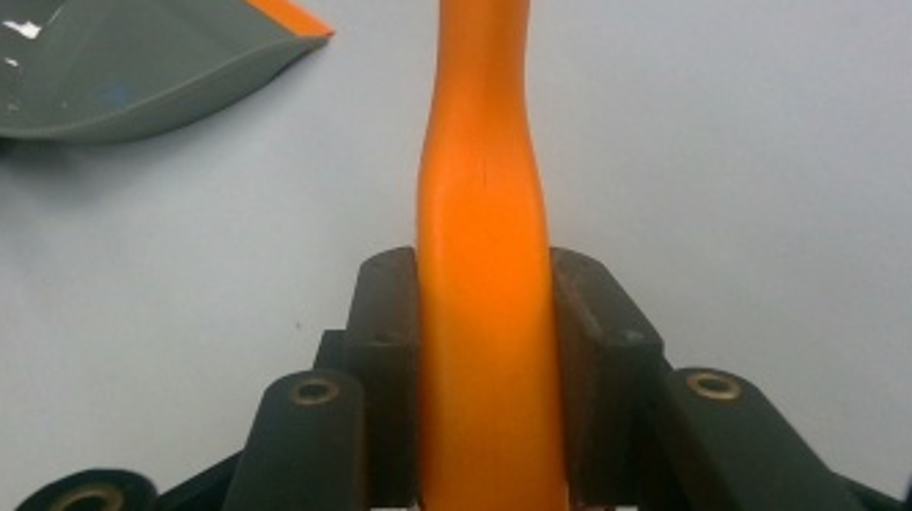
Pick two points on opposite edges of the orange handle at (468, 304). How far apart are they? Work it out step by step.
Real span ≈ 1.9 cm
Edges: (421, 304), (550, 304)
Apparent span = 550 - 421 = 129 px
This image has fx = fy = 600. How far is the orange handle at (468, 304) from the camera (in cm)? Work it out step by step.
Depth = focal length × real span / apparent span = 600 × 1.9 / 129 = 8.8 cm
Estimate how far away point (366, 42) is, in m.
0.277
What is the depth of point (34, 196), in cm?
27.6
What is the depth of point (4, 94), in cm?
28.4
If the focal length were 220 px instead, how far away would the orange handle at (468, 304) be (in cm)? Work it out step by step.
Depth = focal length × real span / apparent span = 220 × 1.9 / 129 = 3.2 cm
